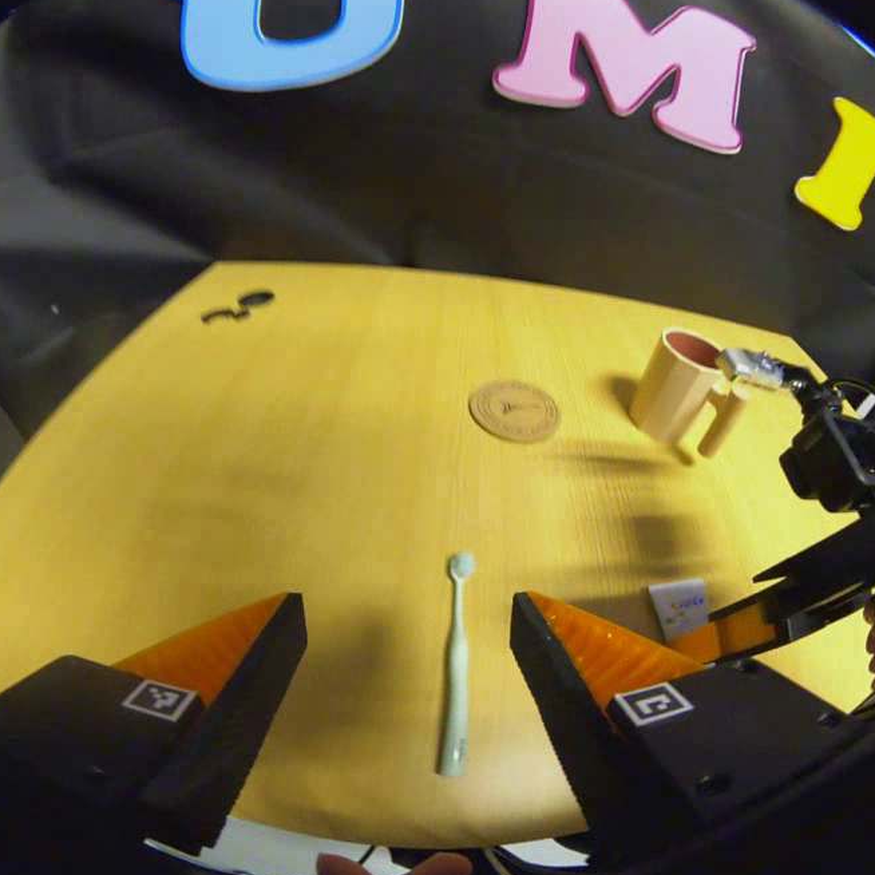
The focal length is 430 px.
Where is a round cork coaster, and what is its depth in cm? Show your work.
Location: (513, 410)
Edge pixels: (468, 401), (558, 420)
Size in the image = sqrt((558 - 468)^2 + (420 - 401)^2) = 92 px
Physical size ≈ 9.2 cm
Depth = focal length * physical size / size in the image = 430 * 9.2 / 92 = 43.0 cm
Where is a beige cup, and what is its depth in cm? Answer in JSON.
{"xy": [685, 385], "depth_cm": 33.7}
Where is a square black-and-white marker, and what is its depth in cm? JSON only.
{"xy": [162, 700], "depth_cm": 6.0}
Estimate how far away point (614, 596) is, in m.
0.26
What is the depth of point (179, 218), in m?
0.53
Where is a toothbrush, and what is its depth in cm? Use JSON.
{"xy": [459, 570], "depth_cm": 26.8}
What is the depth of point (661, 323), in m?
0.58
